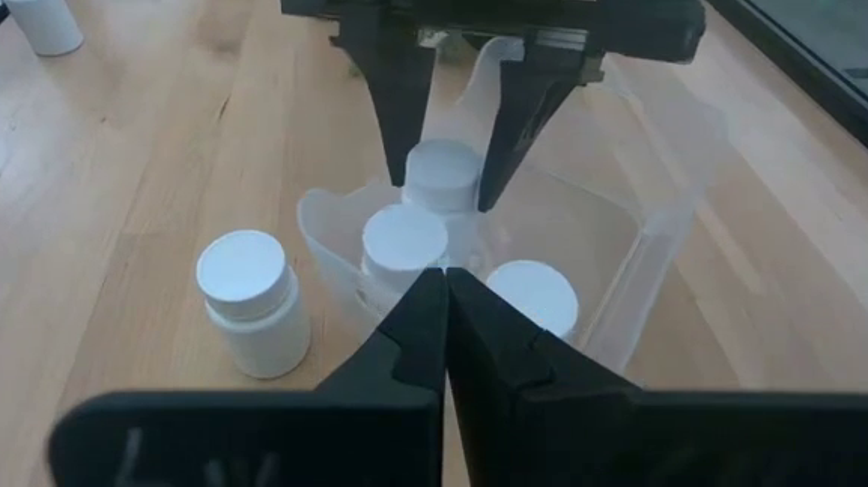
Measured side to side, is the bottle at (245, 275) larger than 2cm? Yes.
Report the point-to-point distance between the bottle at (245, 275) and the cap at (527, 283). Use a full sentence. The estimated distance from the cap at (527, 283) to the bottle at (245, 275) is 11.1cm.
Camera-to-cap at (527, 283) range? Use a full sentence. From the lens, the cap at (527, 283) is about 19.0cm away.
